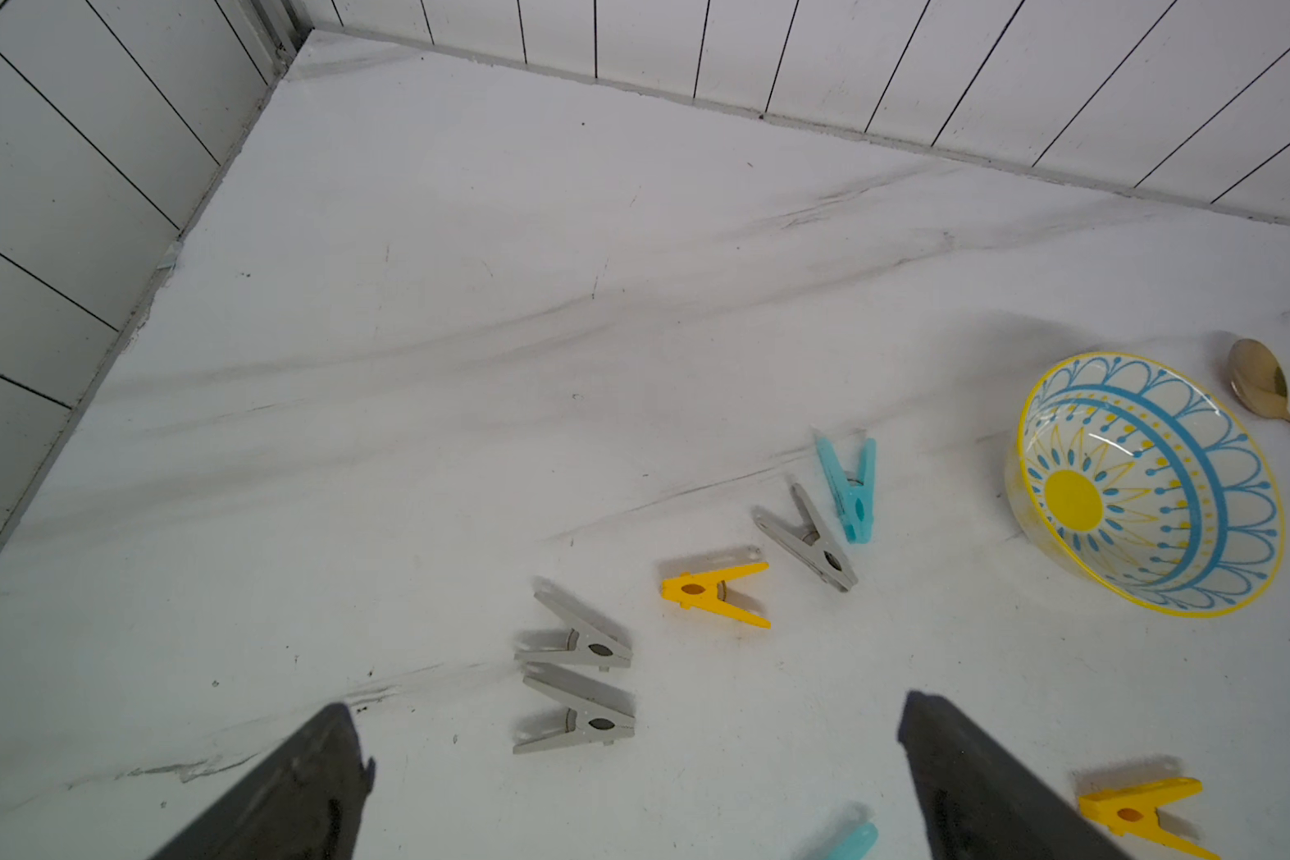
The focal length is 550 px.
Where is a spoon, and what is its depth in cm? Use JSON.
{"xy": [1256, 373], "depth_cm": 33.4}
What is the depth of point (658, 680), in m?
0.27
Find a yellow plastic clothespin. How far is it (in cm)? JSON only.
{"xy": [1119, 807], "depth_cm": 25.2}
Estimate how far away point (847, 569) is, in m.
0.28
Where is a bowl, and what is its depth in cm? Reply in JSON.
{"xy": [1141, 482], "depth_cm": 30.0}
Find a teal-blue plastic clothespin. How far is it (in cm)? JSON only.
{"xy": [851, 490], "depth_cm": 30.0}
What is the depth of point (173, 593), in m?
0.28
